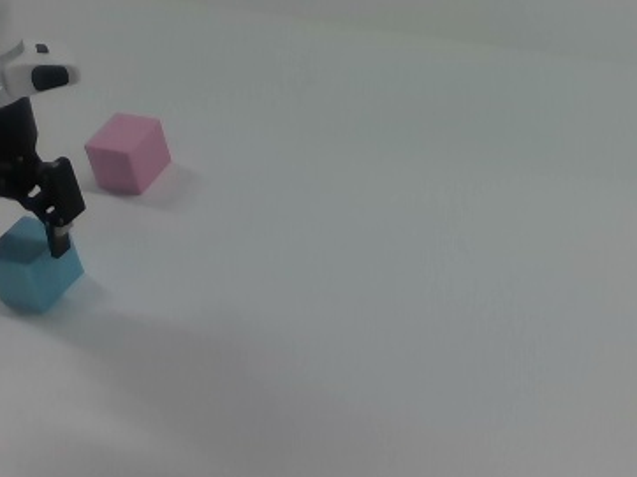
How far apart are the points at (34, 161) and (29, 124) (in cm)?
3.8
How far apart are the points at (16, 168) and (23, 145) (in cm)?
2.5
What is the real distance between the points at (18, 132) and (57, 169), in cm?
4.9
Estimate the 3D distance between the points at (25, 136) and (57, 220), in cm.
8.8
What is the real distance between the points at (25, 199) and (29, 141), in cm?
5.6
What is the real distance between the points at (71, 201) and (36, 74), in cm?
13.2
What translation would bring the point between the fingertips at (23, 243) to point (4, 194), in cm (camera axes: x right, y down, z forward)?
-0.7, -5.3, -3.9
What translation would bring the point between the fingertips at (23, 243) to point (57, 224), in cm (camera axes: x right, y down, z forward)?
4.5, -2.5, -4.5
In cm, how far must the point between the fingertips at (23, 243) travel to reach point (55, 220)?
7.1
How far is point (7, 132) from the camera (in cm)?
97.2
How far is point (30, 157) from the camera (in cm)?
99.8
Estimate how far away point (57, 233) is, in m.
1.021
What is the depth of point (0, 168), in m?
1.005
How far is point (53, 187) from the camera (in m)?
0.985
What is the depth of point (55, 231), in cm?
102.1
